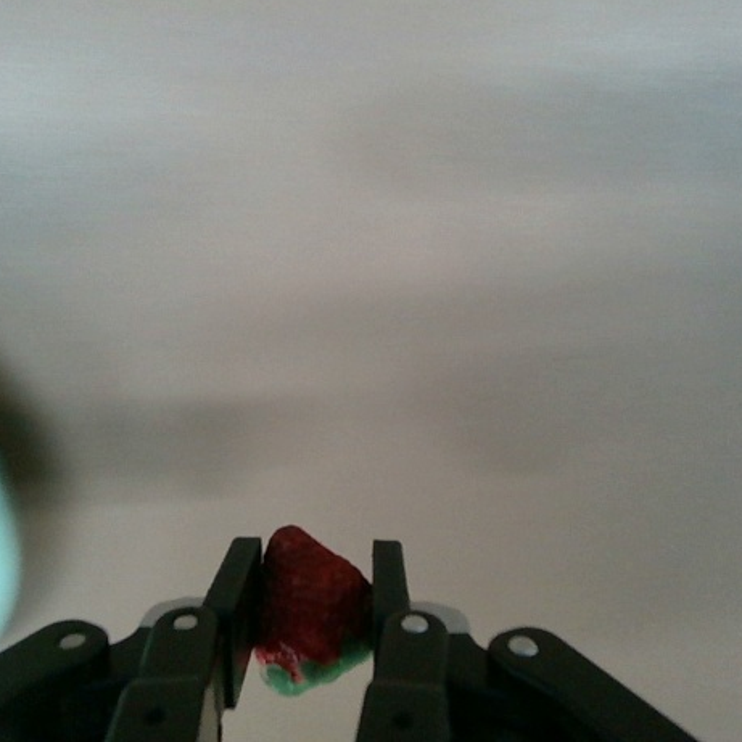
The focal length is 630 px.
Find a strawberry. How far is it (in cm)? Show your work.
Position in the image: (314, 617)
Edges: (309, 681), (320, 545)
Size in the image = √((320 − 309)² + (681 − 545)²) = 136 px
Physical size ≈ 2.9 cm
Depth = focal length × physical size / size in the image = 630 × 2.9 / 136 = 13.4 cm
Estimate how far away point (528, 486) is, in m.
0.255
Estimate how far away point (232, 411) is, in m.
0.241
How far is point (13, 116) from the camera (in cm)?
20.3
